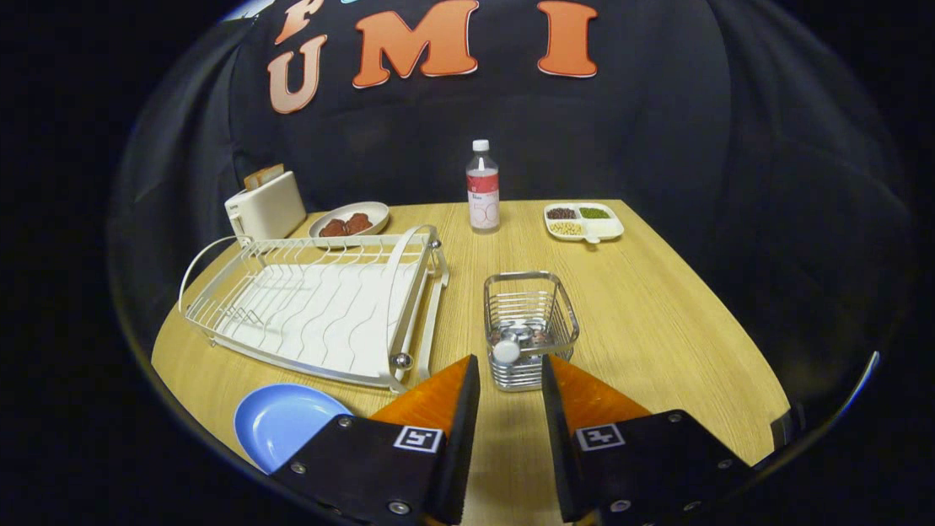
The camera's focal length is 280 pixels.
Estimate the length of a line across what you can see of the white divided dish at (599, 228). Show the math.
True span ≈ 15.6 cm
Edges: (545, 220), (622, 225)
Apparent span = √((622 - 545)² + (225 - 220)²) = 77 px
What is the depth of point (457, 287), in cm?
39.0
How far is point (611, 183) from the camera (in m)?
0.69
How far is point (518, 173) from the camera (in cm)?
68.8
